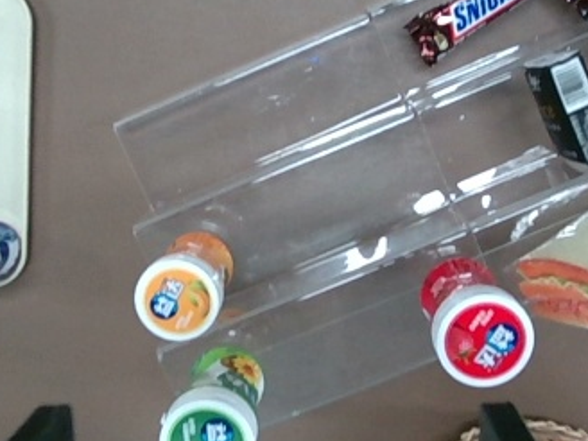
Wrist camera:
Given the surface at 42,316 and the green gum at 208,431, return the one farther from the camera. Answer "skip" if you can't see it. the surface at 42,316
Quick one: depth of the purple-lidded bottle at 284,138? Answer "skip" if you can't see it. skip
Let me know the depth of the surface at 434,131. 23.2 in
